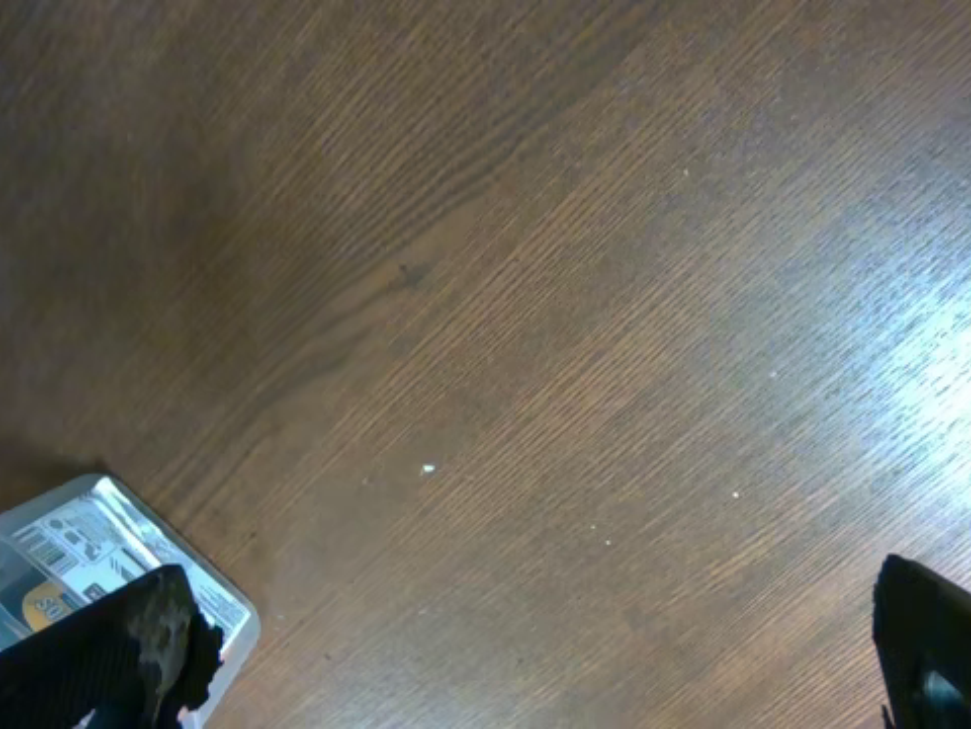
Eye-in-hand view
**How far to the left or right of where the gripper is pointing is the container at (81,545)?**
173 mm to the left to line up with the container at (81,545).

**How far ahead of the fingertips, in the direction they point, is the container at (81,545)?**
That'd be 134 mm.

